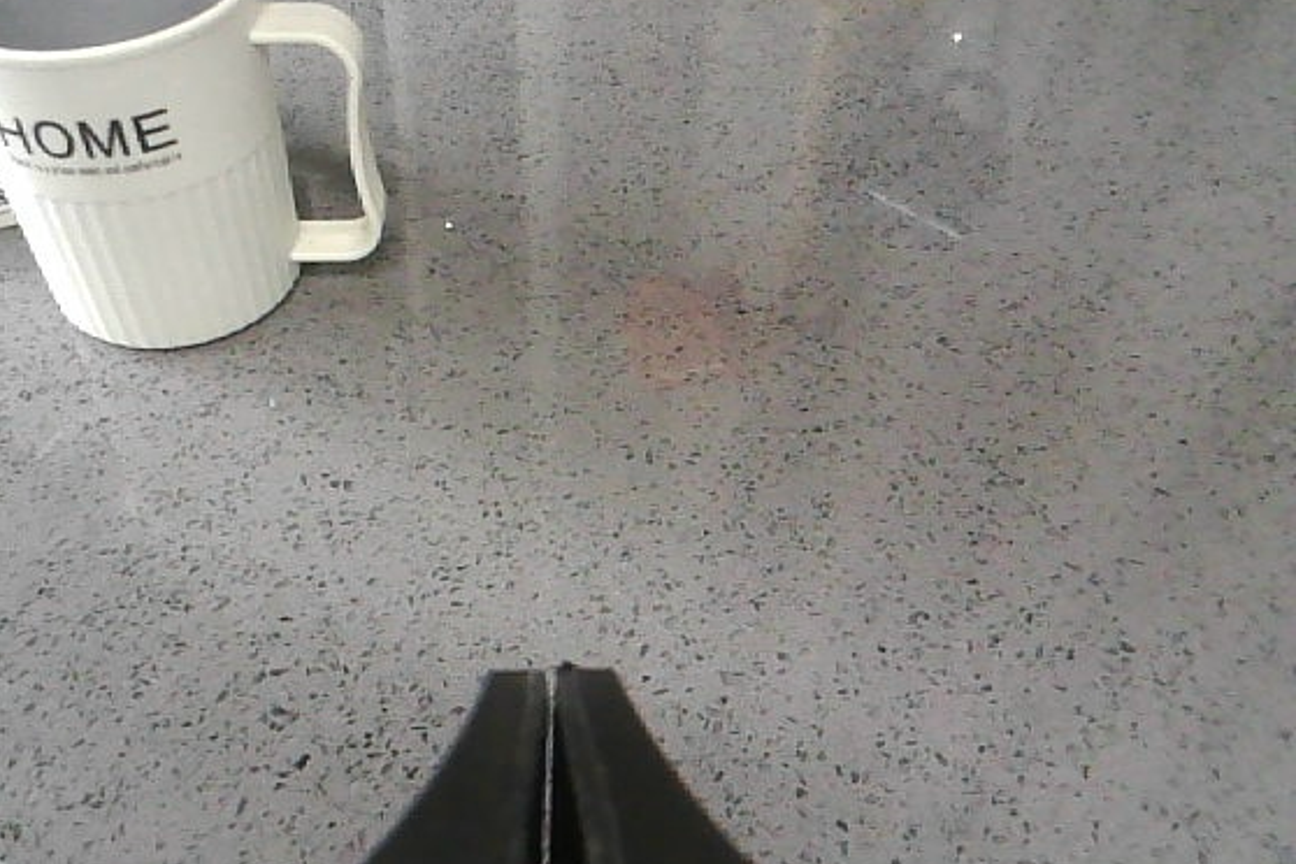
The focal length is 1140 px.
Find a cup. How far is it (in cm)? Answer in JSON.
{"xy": [105, 63], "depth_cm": 27.7}
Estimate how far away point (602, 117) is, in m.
0.434
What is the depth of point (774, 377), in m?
0.338
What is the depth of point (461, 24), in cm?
48.0
